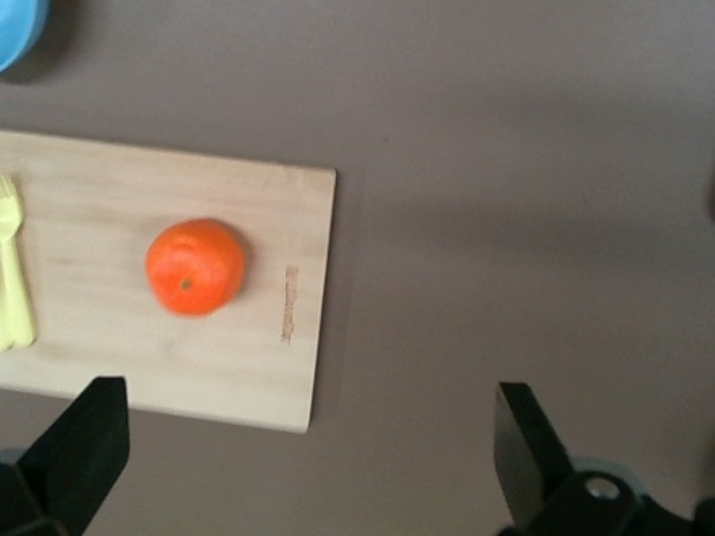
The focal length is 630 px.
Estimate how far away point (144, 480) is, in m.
0.60
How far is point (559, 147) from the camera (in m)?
0.49
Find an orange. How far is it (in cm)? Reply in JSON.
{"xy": [194, 260], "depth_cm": 46.7}
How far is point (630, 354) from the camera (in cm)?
53.3
